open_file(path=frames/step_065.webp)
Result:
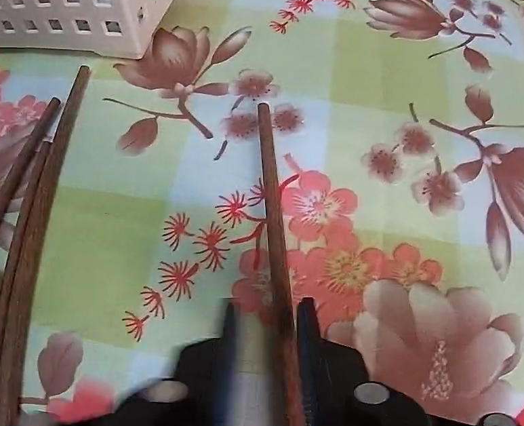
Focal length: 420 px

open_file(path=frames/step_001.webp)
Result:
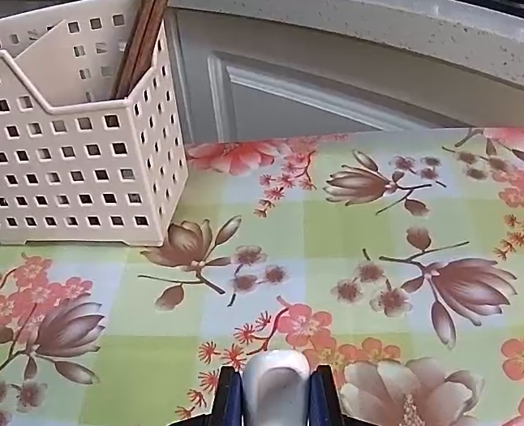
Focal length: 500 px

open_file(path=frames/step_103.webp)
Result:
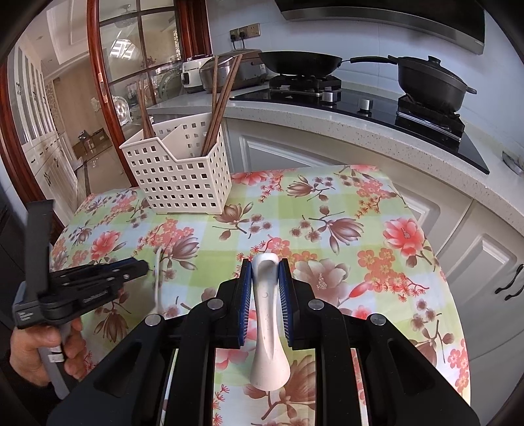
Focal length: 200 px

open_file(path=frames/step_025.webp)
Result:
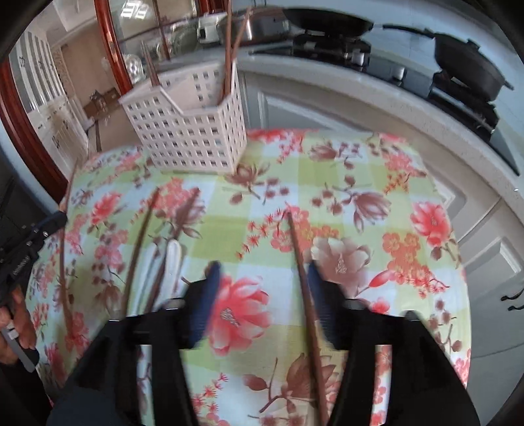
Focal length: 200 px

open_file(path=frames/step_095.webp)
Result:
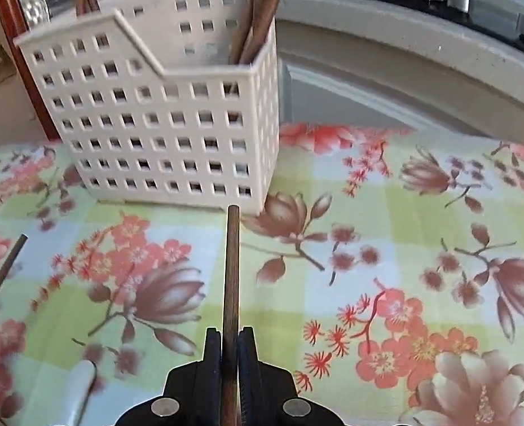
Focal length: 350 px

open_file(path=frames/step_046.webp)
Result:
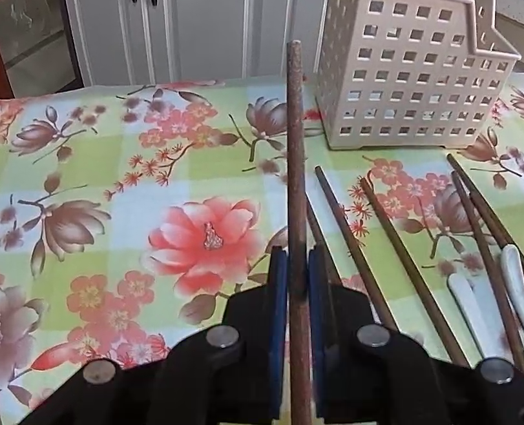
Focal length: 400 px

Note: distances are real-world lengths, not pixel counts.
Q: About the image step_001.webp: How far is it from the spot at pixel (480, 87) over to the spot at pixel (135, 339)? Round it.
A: 34 centimeters
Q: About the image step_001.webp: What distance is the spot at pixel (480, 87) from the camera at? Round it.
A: 40 centimeters
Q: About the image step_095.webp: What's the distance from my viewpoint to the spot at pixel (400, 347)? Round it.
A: 16 centimeters
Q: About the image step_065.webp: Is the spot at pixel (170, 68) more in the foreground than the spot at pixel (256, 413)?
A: no
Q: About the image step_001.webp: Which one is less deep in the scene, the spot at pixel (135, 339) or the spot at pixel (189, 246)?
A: the spot at pixel (135, 339)
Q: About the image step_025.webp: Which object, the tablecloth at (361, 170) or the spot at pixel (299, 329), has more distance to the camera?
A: the tablecloth at (361, 170)
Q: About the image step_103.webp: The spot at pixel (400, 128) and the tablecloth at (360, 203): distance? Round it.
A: 22 centimeters
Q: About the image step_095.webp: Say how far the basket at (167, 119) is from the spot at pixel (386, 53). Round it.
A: 32 centimeters
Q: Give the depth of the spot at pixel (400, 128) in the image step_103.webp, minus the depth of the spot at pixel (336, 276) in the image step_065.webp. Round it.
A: 19 centimeters
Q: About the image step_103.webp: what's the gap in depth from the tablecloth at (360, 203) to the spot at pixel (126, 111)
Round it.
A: 67 centimeters
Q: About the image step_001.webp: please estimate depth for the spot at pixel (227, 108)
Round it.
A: 68 centimeters
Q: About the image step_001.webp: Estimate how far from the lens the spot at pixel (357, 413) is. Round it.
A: 22 centimeters
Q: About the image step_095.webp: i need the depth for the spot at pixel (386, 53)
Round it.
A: 38 centimeters
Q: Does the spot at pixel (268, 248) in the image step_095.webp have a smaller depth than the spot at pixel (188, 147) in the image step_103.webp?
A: yes
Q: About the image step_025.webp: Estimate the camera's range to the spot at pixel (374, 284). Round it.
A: 18 centimeters
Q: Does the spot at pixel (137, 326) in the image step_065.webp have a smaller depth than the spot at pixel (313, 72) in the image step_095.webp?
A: yes
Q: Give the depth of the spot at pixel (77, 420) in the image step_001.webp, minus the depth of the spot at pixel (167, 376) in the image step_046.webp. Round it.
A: 15 centimeters
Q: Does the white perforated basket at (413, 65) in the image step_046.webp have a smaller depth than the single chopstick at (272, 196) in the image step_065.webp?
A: no
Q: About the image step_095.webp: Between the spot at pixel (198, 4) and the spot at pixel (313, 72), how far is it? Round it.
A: 33 centimeters
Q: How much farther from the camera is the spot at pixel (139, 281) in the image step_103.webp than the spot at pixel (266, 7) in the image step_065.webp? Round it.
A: 4 centimeters
